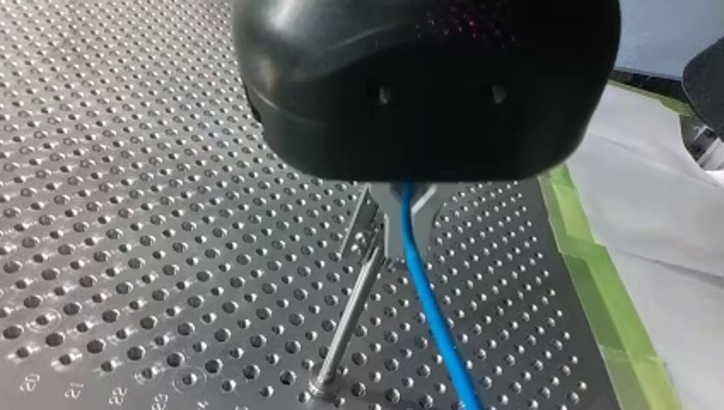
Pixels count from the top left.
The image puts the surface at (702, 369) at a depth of 15.1 inches.
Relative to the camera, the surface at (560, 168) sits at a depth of 21.8 inches.
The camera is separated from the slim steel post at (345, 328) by 9.9 inches.
